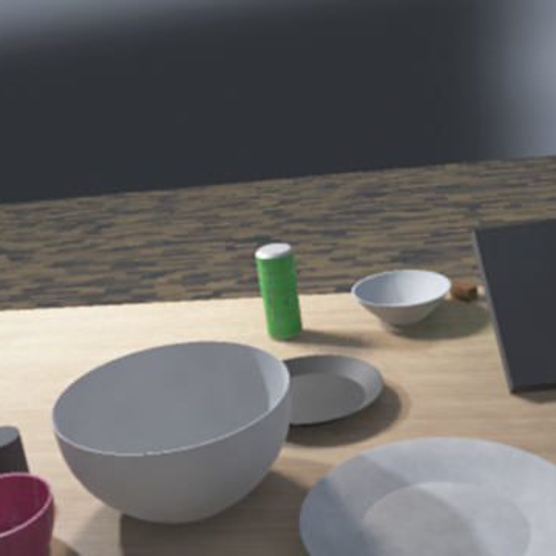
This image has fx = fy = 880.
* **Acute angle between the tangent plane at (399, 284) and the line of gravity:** 40 deg
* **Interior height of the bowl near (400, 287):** 3.9 cm
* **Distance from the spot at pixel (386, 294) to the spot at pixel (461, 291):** 10.9 cm
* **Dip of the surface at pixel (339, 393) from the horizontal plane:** 0 deg
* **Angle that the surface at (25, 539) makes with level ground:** 82 deg
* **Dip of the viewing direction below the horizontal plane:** 20 deg
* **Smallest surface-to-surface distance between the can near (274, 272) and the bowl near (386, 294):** 7.7 cm
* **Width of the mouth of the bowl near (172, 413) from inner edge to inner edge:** 24.5 cm
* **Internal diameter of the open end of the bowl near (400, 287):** 13.6 cm
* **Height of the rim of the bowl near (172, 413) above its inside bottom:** 11.7 cm
